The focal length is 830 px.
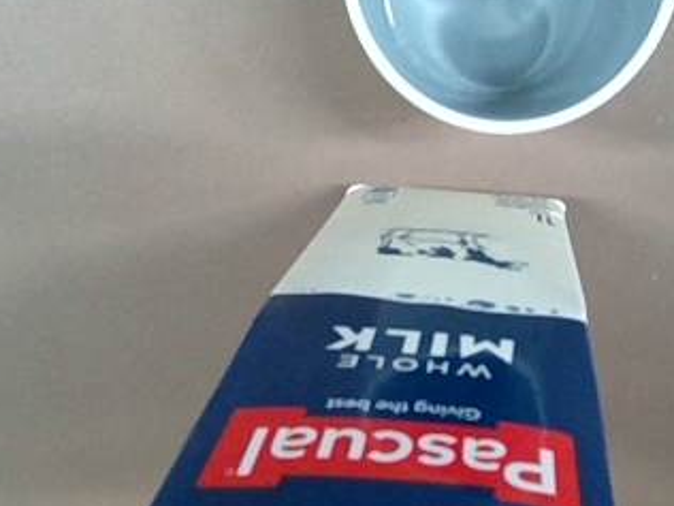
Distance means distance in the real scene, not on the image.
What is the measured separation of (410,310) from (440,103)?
6.2cm

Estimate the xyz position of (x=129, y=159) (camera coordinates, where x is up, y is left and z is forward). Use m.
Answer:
(0.034, 0.075, 0.317)

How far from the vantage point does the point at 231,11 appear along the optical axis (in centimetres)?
29.9

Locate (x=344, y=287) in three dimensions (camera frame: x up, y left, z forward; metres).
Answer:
(-0.008, -0.002, 0.182)

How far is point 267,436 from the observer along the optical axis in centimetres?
13.4

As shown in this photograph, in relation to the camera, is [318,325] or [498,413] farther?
[318,325]

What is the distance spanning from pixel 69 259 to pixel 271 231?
0.258 feet

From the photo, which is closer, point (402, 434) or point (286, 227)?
point (402, 434)

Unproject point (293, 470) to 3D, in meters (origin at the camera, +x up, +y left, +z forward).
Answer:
(-0.033, 0.006, 0.126)

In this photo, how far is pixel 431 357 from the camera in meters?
0.154

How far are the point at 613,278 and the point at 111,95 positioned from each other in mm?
195

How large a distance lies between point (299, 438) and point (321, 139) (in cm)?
18.6

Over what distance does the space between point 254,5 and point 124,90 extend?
0.185ft

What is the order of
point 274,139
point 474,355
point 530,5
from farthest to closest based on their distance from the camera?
point 274,139 → point 530,5 → point 474,355

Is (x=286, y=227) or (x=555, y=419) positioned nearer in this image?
(x=555, y=419)

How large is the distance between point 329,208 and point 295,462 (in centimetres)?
19.0

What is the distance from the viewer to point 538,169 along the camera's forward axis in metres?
0.296

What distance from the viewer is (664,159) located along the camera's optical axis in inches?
11.37

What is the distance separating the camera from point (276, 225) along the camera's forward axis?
0.315 m

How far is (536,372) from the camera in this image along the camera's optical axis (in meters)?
0.150

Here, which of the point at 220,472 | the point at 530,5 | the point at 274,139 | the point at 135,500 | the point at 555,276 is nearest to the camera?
the point at 220,472

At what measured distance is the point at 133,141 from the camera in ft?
1.033

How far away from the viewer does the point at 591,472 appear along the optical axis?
12.4 centimetres
